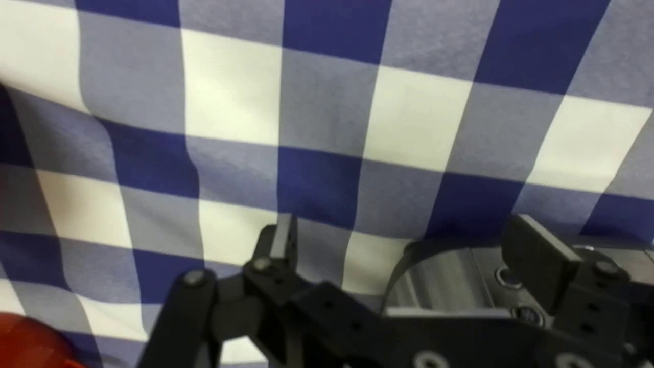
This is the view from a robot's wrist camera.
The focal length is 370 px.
From the camera's point of view, is the toaster @ <445, 281> or the spot at <363, 349> farther away?
Answer:
the toaster @ <445, 281>
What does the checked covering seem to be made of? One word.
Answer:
Fabric
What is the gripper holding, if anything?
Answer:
The gripper doesn't appear to be holding anything.
Which would the camera see as farther away: the spot at <124, 261> or the spot at <235, 182>?
Answer:
the spot at <124, 261>
Quick one: the spot at <391, 330> or the round button @ <508, 277>, which is farther out from the camera?
Answer:
the round button @ <508, 277>
Estimate the real-world distance between the round button @ <508, 277> and the spot at <360, 223>.
Answer:
around 7.4cm
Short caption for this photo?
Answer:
Gripper above a checked tablecloth
